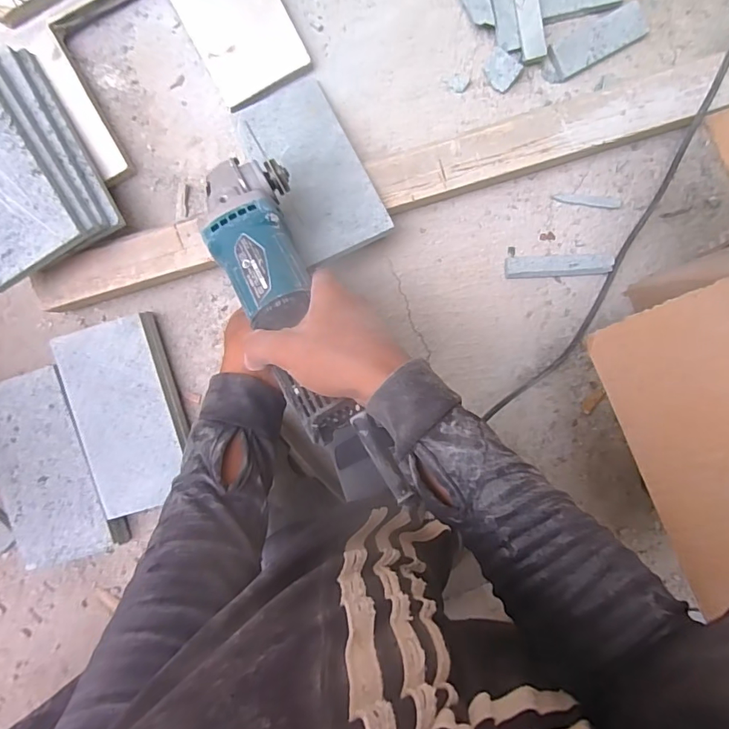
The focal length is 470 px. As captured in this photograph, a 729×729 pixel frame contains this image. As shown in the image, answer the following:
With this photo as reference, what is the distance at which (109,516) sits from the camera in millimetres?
516

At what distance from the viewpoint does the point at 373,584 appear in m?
0.223

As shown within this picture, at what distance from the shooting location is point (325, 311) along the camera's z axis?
0.312m

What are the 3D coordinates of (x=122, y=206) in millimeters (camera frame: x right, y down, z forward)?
(-259, -171, 516)

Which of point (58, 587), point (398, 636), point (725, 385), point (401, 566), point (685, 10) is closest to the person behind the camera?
point (398, 636)

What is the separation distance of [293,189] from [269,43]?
16.4cm

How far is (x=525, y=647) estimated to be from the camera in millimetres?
271

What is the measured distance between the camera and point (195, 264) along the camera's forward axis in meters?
0.490

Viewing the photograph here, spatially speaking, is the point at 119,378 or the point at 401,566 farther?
the point at 119,378

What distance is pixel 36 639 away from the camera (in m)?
0.570

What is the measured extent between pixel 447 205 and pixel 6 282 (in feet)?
1.426

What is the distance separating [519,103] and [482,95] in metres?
0.041

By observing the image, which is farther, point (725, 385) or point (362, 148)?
point (362, 148)

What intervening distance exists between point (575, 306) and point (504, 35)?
0.293 meters

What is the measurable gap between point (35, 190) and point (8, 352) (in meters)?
0.205

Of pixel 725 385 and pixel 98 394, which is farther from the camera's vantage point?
pixel 98 394

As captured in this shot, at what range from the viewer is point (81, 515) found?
0.517 metres

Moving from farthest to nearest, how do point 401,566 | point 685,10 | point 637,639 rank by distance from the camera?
1. point 685,10
2. point 401,566
3. point 637,639

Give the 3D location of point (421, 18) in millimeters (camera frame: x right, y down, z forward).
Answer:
(63, -369, 481)

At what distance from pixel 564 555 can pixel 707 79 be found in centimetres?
48.5

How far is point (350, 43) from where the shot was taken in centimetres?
48.9

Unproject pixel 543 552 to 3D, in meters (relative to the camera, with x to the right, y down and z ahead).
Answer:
(0.097, 0.101, 0.249)

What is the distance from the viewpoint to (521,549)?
254 mm
